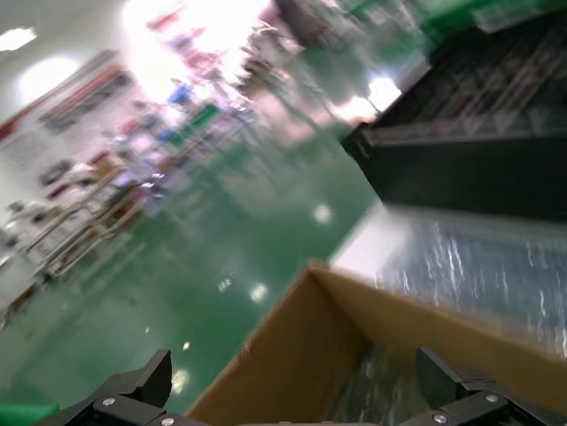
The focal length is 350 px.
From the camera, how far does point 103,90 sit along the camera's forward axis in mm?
5555

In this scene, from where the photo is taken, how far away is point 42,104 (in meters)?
5.363

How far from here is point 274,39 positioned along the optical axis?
4.638 metres

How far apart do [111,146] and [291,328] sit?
621.0 centimetres

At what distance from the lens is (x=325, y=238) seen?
2.265 meters

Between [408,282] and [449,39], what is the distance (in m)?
0.482

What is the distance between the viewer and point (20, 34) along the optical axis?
5137 millimetres

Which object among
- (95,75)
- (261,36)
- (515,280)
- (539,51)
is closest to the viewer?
(515,280)

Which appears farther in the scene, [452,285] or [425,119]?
[425,119]

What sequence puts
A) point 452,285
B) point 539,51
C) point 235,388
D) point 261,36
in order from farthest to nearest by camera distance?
point 261,36
point 539,51
point 452,285
point 235,388

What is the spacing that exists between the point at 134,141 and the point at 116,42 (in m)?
1.562

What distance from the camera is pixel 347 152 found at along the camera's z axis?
594 millimetres

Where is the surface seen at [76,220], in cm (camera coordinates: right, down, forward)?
(-343.7, 15.5, 579.6)

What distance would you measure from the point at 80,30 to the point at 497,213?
6583 mm

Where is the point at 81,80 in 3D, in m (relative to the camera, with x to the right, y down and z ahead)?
(-3.150, -2.068, 5.441)

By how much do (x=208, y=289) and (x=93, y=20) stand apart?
16.532 feet

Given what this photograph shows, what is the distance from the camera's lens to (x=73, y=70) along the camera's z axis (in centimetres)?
539.5

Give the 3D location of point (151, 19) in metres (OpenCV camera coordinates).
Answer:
(-2.082, -3.078, 5.547)

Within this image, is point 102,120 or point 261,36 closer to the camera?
point 261,36

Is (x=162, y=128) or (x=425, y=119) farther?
(x=162, y=128)

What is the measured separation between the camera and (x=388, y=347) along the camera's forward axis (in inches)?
15.29

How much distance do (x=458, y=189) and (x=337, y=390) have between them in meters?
0.302

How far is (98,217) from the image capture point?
585.9 centimetres
